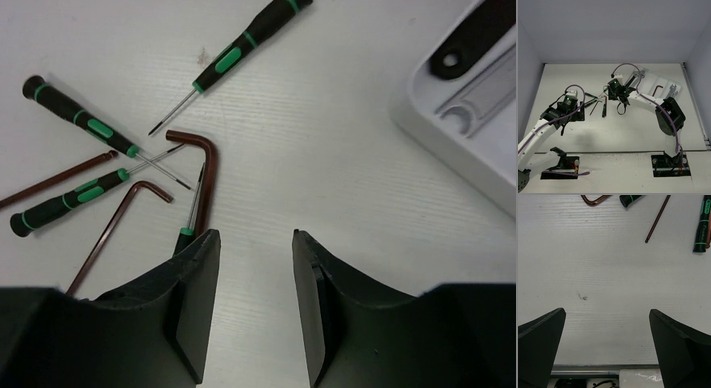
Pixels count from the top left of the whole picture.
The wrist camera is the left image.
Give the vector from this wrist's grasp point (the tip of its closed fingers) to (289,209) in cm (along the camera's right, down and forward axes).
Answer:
(2.4, -1.0, 7.3)

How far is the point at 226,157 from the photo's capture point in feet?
0.743

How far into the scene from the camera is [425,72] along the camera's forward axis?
20.3cm

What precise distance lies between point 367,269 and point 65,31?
28.4 centimetres

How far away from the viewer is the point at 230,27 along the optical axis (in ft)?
0.729

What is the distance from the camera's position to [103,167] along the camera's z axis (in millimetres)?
240

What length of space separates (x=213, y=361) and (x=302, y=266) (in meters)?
0.156

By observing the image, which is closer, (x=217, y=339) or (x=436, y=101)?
(x=436, y=101)

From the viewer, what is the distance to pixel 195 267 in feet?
0.330

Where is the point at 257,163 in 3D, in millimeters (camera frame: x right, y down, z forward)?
(1, -20, 224)

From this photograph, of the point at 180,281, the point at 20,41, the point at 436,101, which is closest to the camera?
the point at 180,281

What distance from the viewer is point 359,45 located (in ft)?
0.691

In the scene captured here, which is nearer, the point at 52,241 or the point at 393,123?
the point at 393,123

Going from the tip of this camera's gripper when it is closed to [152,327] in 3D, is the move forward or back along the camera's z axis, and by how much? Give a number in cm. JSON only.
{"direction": "back", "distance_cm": 8.6}

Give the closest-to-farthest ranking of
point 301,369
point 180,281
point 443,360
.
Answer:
1. point 443,360
2. point 180,281
3. point 301,369

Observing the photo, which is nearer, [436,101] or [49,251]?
[436,101]

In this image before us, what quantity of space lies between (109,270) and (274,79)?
0.618 ft

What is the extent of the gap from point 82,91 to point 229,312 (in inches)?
7.85

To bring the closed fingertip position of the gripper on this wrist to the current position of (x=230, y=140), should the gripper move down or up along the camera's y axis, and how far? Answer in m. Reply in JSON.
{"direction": "up", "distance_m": 0.057}

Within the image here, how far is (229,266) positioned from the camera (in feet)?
0.754

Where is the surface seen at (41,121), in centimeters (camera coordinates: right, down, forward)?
(-16.8, -5.6, 24.7)

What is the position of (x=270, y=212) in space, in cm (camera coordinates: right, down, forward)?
(1.1, 1.4, 22.4)

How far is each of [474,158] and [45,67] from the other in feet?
0.988

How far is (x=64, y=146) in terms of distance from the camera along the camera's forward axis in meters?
0.244

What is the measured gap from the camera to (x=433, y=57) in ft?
0.650

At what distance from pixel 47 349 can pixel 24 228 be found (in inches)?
9.79

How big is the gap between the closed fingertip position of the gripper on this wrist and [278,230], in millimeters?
77
